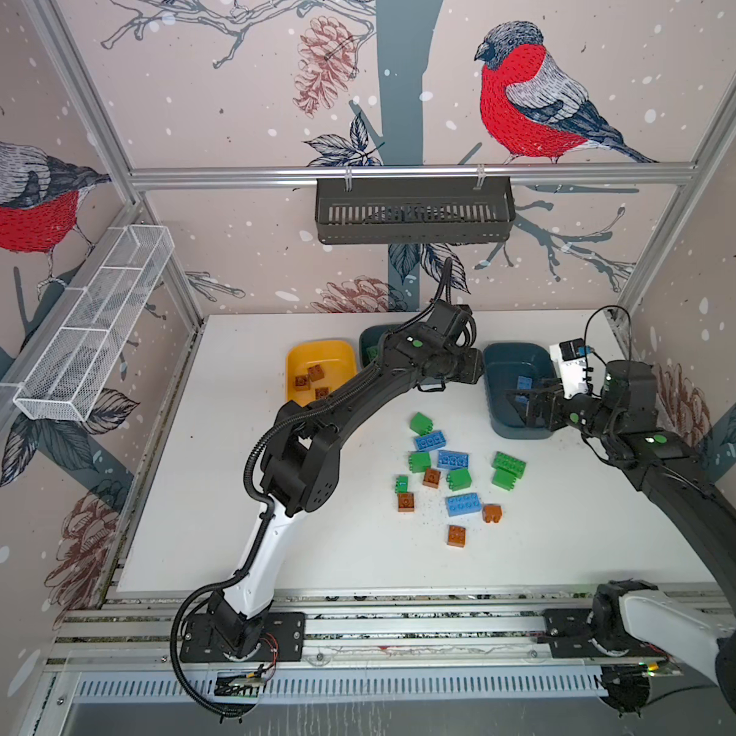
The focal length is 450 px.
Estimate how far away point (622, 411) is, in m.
0.616
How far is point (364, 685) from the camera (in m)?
0.704
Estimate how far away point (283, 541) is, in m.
0.619
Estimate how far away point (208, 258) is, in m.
1.150
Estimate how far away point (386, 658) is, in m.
0.727
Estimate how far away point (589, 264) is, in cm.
118.2
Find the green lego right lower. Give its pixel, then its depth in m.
(502, 478), 0.932 m
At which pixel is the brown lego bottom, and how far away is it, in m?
(457, 535), 0.839 m
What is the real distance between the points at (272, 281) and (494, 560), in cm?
86.8
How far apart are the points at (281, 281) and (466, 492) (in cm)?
72.4
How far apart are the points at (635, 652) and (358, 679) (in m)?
0.450
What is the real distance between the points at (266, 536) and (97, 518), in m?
0.485
